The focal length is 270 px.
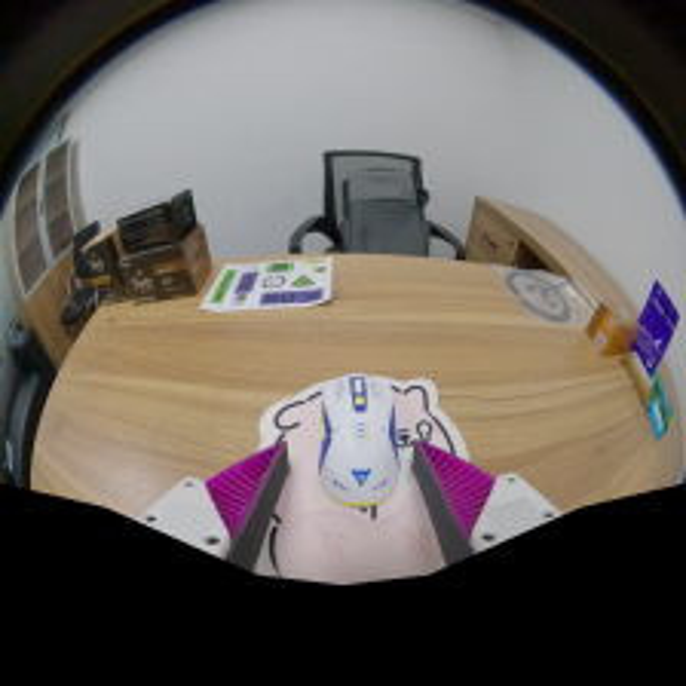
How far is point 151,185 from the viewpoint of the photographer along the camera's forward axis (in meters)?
1.170

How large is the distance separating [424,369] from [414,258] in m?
0.272

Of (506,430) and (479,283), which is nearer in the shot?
(506,430)

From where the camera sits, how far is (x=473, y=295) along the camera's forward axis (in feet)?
1.312

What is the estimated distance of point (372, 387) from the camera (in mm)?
230

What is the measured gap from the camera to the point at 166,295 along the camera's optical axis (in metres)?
0.382

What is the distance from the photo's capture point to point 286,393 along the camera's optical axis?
0.267 meters

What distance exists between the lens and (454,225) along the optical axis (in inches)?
57.42

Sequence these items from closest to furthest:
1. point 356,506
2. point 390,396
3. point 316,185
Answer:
point 356,506 < point 390,396 < point 316,185

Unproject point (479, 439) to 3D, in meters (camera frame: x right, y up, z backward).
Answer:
(0.133, -0.095, -0.226)

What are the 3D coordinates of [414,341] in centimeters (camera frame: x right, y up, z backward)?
(8.8, 0.1, -32.2)

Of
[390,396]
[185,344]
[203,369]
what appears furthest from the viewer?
[185,344]

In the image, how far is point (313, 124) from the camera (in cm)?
106.8

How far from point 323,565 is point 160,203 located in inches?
18.27

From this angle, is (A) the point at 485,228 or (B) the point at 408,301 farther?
(A) the point at 485,228

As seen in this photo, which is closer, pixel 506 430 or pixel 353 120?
pixel 506 430

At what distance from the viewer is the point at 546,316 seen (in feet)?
1.204

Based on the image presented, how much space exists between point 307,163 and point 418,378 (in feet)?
4.708

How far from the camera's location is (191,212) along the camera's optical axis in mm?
346

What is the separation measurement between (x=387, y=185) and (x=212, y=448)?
40.95 inches

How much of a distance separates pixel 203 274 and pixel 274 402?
0.295 m

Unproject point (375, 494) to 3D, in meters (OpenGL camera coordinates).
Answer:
(0.024, -0.115, -0.179)

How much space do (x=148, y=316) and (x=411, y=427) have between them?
1.402 ft
